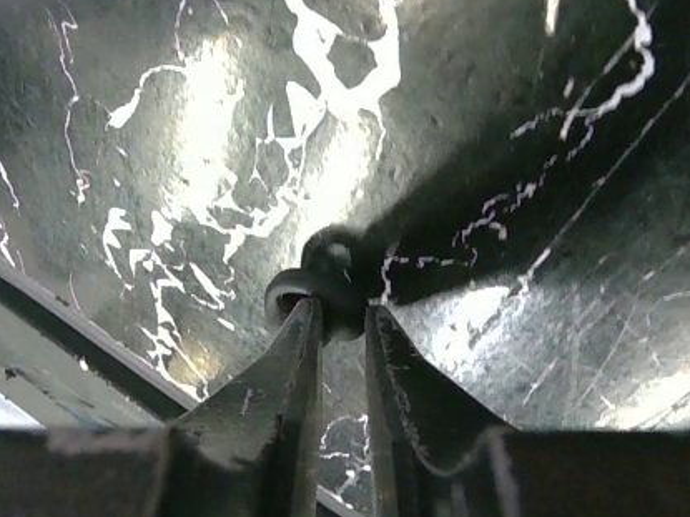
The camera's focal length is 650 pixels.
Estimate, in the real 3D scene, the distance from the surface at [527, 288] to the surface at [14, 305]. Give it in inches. 9.9 in
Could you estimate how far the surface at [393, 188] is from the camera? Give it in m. 0.129 m
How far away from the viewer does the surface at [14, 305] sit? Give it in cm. 29.7 cm
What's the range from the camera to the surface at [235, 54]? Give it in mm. 128 mm
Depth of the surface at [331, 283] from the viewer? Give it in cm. 15.2 cm
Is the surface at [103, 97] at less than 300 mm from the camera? yes
